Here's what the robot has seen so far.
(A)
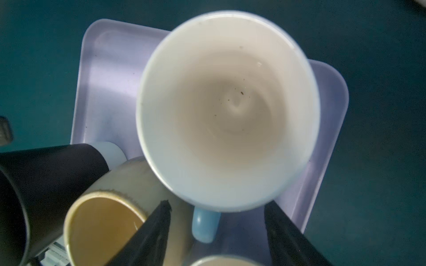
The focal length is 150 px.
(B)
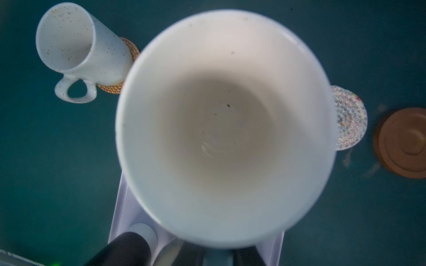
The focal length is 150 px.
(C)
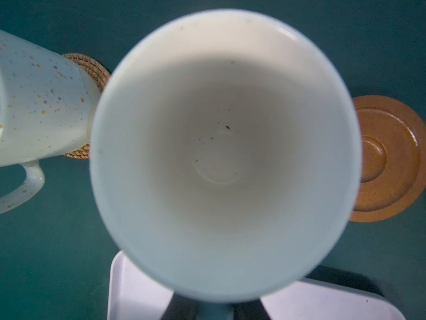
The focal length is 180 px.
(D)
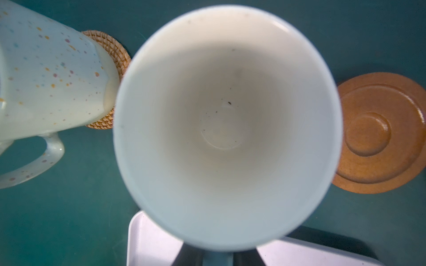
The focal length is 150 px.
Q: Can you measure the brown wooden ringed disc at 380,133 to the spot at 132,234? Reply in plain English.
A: The distance of the brown wooden ringed disc at 380,133 from the spot at 132,234 is about 30.0 centimetres.
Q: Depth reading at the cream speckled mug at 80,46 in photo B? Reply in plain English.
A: Judging by eye, the cream speckled mug at 80,46 in photo B is 25.5 centimetres from the camera.
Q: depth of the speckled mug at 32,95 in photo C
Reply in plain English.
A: Measured from the camera, the speckled mug at 32,95 in photo C is 11.3 centimetres away.
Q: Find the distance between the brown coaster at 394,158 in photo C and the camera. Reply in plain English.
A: Judging by eye, the brown coaster at 394,158 in photo C is 17.2 centimetres from the camera.
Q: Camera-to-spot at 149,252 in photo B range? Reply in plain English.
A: The spot at 149,252 in photo B lies at roughly 24.9 centimetres from the camera.
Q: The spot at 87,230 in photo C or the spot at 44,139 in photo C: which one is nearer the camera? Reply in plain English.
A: Depth-wise, of the spot at 87,230 in photo C and the spot at 44,139 in photo C, the nearer is the spot at 44,139 in photo C.
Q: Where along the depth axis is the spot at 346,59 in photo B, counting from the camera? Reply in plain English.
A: From the lens, the spot at 346,59 in photo B is about 26.8 centimetres away.
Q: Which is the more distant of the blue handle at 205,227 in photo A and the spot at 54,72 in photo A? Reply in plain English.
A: Given the blue handle at 205,227 in photo A and the spot at 54,72 in photo A, the farther one from the lens is the spot at 54,72 in photo A.
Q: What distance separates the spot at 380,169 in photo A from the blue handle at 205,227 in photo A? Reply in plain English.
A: The real-world distance between the spot at 380,169 in photo A and the blue handle at 205,227 in photo A is approximately 17.8 centimetres.
